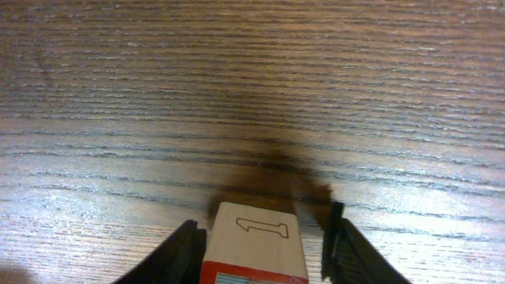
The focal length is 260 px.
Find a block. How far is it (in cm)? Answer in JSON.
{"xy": [255, 249], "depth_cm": 7.7}
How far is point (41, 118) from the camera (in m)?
0.092
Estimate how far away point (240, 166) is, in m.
0.094
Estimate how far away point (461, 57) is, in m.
0.078
